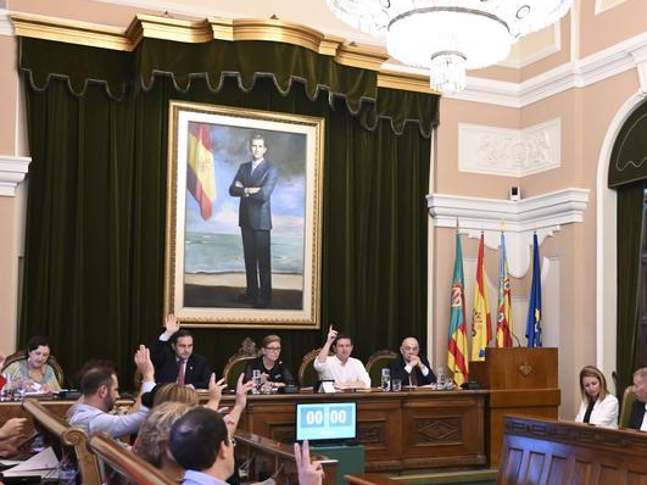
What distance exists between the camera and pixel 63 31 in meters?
9.82

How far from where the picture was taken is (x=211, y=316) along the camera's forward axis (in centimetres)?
1007

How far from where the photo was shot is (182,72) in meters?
9.83

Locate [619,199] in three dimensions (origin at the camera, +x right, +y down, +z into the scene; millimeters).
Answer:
(3297, -490, 9990)

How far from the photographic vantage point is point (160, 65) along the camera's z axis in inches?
385

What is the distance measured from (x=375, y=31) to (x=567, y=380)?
5.10m

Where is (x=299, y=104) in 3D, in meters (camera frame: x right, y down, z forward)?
(-0.25, -1.55, 10.67)

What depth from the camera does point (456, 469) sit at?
8.57m

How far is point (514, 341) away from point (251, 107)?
4076mm

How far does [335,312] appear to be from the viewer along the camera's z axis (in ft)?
34.7

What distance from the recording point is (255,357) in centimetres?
934

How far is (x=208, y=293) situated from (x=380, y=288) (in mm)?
2016

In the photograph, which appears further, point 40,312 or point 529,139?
point 529,139

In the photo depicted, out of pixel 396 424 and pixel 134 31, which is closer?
pixel 396 424

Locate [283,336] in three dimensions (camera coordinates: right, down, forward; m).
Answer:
(-0.43, 1.06, 10.39)

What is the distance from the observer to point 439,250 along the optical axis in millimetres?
11129

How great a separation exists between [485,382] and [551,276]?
89.2 inches

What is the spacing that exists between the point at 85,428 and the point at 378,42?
24.5 feet

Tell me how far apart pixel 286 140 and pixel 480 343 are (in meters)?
3.21

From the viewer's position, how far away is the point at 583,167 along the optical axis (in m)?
10.4
